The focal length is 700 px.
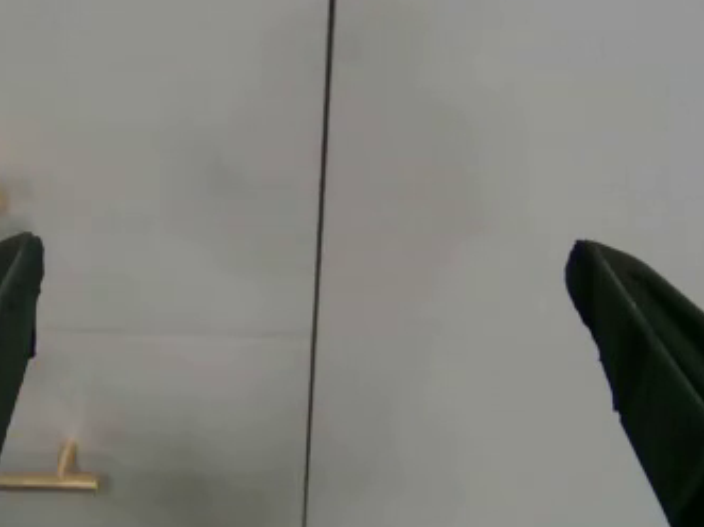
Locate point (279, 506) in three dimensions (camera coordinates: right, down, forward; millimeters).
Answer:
(-46, 155, 440)

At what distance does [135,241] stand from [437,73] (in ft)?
0.43

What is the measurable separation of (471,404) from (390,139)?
0.17 m

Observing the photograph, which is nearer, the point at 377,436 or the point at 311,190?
the point at 311,190

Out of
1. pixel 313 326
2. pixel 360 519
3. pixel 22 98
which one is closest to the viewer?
pixel 22 98

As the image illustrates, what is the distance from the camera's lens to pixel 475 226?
276 millimetres

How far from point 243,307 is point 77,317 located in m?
0.08

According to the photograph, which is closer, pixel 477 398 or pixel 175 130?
pixel 175 130

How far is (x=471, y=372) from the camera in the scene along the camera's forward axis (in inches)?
13.63

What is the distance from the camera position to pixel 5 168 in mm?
238

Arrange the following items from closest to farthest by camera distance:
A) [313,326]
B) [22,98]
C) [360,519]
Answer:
[22,98] → [313,326] → [360,519]

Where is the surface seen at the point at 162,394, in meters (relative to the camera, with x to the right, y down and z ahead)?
(-0.096, 0.067, 0.346)

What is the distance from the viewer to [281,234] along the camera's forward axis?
10.70 inches

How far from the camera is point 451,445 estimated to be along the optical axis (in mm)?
395

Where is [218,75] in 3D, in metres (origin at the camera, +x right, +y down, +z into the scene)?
(-0.043, -0.060, 0.219)

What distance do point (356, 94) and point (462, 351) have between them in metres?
0.15

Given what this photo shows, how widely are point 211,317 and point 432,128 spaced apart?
0.13 m

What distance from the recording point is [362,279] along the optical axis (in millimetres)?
293

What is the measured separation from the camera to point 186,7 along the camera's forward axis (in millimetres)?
203

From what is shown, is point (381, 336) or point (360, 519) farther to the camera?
point (360, 519)

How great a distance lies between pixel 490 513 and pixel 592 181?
27.4 centimetres

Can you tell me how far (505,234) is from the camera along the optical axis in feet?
0.92

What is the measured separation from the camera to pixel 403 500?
1.453 ft
